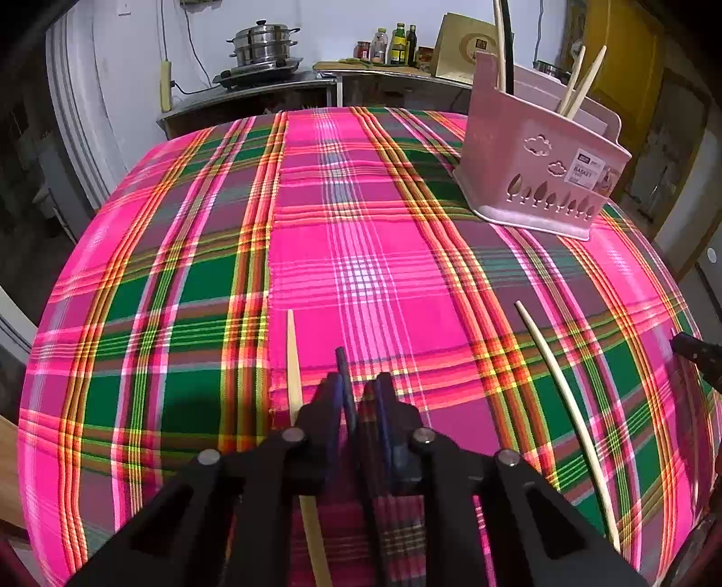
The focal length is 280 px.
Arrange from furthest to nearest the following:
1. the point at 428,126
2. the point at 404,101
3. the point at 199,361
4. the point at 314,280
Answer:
the point at 404,101
the point at 428,126
the point at 314,280
the point at 199,361

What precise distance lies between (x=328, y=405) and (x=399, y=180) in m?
0.213

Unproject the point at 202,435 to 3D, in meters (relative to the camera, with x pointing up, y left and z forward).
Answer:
(-0.060, 0.074, 0.107)

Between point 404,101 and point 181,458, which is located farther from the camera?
point 404,101

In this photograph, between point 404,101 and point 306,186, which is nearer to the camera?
point 306,186

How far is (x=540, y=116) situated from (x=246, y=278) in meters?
0.229

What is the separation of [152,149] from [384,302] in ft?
1.729

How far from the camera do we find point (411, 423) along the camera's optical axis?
0.282ft

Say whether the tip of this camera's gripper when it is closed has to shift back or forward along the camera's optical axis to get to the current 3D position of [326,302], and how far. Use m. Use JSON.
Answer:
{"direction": "forward", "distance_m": 0.022}

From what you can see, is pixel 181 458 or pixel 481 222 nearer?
pixel 181 458

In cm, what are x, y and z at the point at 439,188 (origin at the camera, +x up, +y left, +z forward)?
(11.1, -7.6, 23.0)

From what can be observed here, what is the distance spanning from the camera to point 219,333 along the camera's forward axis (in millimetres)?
139

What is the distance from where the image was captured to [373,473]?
104 millimetres

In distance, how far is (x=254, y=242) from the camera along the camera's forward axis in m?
0.181

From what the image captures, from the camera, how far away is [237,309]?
0.148 meters

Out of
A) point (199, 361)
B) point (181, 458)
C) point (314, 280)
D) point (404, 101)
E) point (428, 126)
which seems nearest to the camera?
point (181, 458)

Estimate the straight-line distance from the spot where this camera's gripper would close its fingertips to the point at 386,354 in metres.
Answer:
0.020

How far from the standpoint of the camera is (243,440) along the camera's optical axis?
0.108 meters

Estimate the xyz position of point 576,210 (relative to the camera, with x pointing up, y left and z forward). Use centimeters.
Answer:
(9.3, -20.5, 18.5)

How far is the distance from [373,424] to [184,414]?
94 mm

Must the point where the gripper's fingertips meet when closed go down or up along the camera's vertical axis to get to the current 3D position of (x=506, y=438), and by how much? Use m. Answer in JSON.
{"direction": "down", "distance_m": 0.028}

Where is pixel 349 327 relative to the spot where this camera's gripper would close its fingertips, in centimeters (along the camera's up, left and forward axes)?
(2.6, 0.3, 1.4)

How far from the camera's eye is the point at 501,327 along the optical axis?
14.6 centimetres

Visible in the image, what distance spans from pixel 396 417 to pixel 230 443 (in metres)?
0.078

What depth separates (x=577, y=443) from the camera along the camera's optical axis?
0.103 metres

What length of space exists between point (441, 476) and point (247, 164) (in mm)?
316

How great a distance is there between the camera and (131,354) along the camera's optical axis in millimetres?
128
